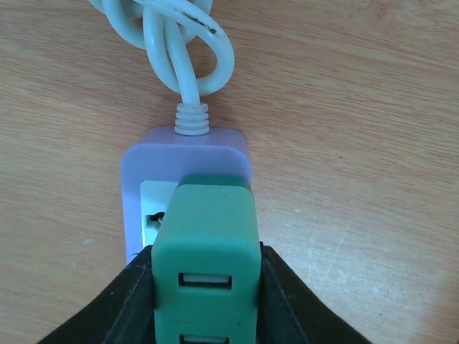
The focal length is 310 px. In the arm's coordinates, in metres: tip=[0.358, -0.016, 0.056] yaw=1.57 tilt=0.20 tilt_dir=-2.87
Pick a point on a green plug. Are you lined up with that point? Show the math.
Green plug: pixel (206, 252)
Spot straight below the gripper: (208, 262)
Offset right in the picture ≈ 0.000 m
Offset up in the picture ≈ 0.015 m
Picture right, in the arm's axes = (cos(yaw), sin(yaw)) = (cos(1.57), sin(1.57)) = (0.001, 1.000)
Picture up, in the arm's axes = (-sin(yaw), cos(yaw)) = (-1.000, 0.001)
Move = offset right × picture right + offset up × picture up = 0.000 × (0.001, 1.000) + 0.015 × (-1.000, 0.001) = (-0.015, 0.000) m
Goal = tip + move = (0.358, -0.016) + (-0.015, 0.000) = (0.343, -0.016) m
Length of the move = √((-0.015)² + 0.000²) = 0.015 m
Lined up (within 0.02 m)? 0.015 < 0.02, so yes
